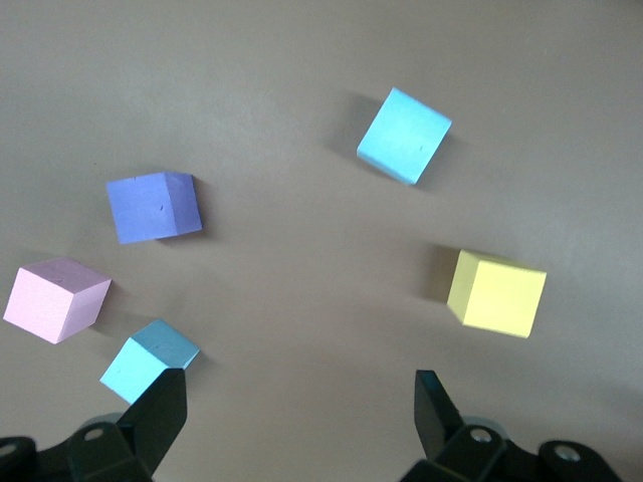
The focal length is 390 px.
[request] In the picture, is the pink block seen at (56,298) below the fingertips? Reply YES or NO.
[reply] NO
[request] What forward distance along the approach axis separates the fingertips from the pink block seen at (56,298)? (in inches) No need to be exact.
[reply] 9
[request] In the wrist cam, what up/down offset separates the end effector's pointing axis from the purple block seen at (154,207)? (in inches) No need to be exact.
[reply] up by 3
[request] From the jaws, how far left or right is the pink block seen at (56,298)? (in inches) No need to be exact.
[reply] left by 10
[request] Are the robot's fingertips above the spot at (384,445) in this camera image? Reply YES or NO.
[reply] YES
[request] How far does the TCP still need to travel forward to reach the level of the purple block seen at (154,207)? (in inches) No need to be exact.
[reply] 8
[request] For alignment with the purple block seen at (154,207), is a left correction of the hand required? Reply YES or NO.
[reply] YES
